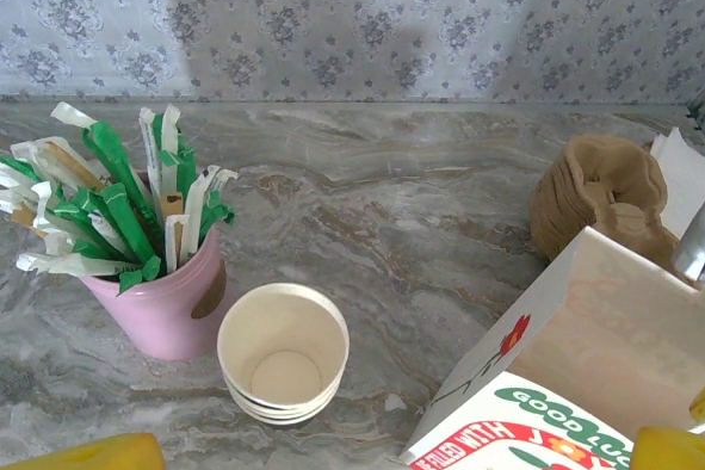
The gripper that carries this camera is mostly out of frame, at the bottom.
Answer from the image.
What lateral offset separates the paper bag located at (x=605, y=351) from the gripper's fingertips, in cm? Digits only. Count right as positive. +15.2
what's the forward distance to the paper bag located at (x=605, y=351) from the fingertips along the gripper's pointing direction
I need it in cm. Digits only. 21.3
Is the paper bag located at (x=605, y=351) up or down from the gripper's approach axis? down
